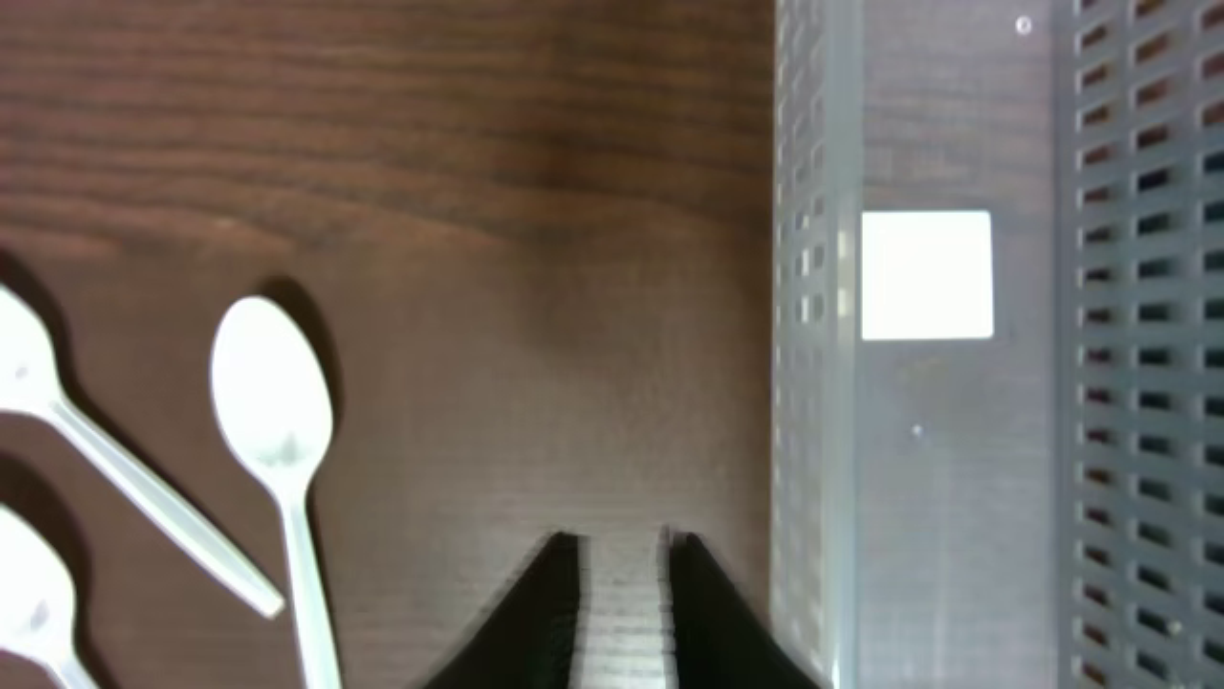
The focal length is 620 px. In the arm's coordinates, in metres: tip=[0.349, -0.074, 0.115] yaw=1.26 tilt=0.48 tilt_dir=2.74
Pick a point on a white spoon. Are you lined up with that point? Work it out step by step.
White spoon: at (35, 580)
Where the gripper would land: (596, 448)
Error right in the picture ≈ -0.190 m
Error up in the picture ≈ -0.046 m
Picture right, in the arm's axes = (cos(yaw), sin(yaw)) = (cos(1.26), sin(1.26)) = (0.306, 0.952)
Picture up, in the arm's axes = (-sin(yaw), cos(yaw)) = (-0.952, 0.306)
Move = error right · picture right + error up · picture up = -0.190 · (0.306, 0.952) + (-0.046) · (-0.952, 0.306) = (-0.014, -0.195) m
Target = tip + move = (0.349, -0.074) + (-0.014, -0.195) = (0.335, -0.269) m
Length of the move = √((-0.014)² + (-0.195)²) = 0.196 m
Lined up (within 0.02 m)? 0.196 ≥ 0.02, so no
